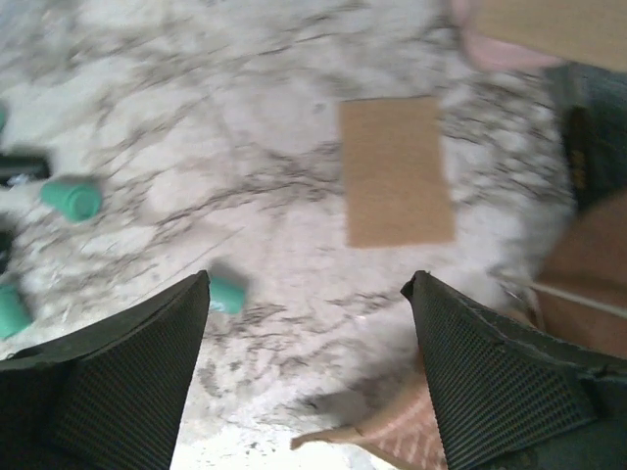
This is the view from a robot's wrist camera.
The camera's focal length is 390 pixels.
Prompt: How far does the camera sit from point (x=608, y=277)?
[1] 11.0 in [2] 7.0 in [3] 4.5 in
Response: [1]

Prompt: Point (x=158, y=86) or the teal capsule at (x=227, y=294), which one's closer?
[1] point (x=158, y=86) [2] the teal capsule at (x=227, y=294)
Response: [2]

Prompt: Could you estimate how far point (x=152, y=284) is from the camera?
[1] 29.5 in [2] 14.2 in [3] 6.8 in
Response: [2]

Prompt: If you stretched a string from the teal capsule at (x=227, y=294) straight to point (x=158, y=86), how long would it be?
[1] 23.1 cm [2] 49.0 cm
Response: [1]

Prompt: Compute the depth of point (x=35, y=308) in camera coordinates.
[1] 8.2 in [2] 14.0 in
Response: [2]

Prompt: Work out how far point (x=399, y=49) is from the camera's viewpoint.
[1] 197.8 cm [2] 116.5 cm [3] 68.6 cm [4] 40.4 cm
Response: [4]

